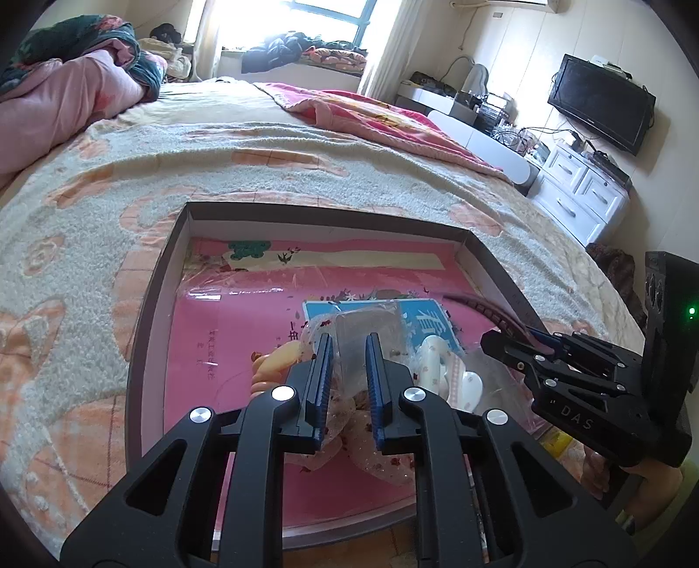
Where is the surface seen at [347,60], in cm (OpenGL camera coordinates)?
(-1.8, 213.9, -200.5)

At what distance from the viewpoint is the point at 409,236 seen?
27.8 centimetres

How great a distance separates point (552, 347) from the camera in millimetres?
155

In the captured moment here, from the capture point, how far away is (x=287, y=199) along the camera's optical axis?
0.985 ft

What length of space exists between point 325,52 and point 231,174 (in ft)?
8.50

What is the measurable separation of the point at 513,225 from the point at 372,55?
2.59 meters

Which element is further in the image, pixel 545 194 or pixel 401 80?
pixel 401 80

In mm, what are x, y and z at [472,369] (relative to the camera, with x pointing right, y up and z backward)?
(92, -67, -176)

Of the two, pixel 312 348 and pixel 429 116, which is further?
pixel 429 116

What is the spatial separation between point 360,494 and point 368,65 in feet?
9.75

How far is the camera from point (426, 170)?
48.6 cm

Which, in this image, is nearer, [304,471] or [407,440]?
[407,440]

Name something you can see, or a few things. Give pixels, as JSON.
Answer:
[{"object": "clear plastic bag", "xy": [367, 331]}]

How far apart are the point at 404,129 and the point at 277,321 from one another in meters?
0.83

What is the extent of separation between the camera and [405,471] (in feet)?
0.33

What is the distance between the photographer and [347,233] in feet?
0.83

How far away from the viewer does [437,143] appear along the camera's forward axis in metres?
0.77

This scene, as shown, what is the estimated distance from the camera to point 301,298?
0.647 feet
